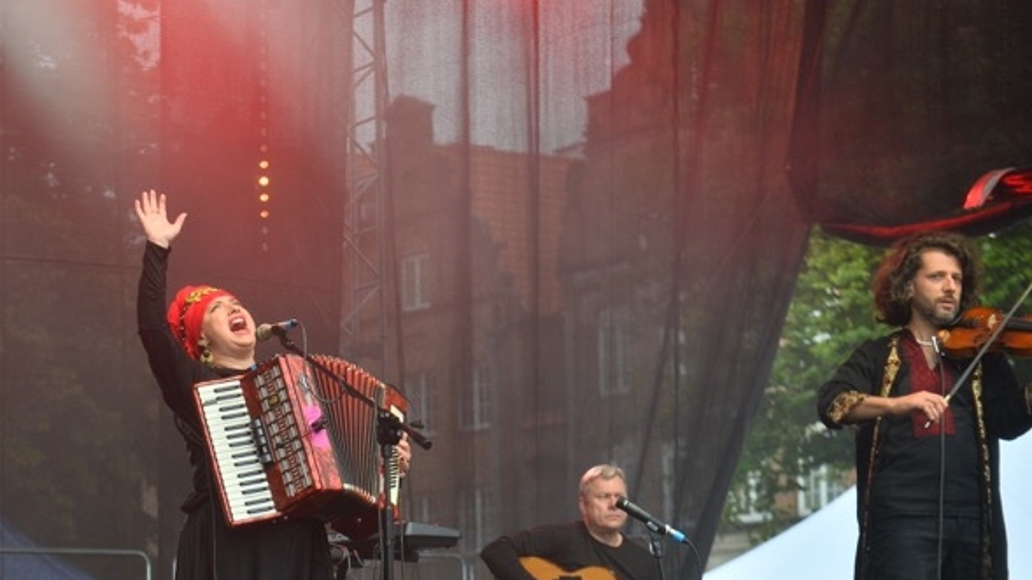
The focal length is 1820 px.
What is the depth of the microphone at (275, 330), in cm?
501.8
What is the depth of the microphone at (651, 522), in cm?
558.8
